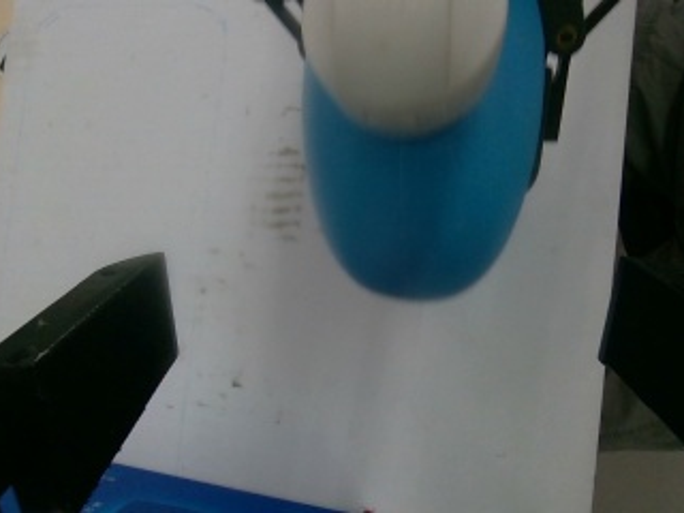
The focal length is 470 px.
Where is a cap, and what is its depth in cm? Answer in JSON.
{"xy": [405, 54], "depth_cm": 7.5}
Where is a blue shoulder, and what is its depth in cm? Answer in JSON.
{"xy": [422, 201], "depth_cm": 9.7}
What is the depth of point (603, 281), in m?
0.317
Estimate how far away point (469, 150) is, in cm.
9.2
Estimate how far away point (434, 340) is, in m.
0.331
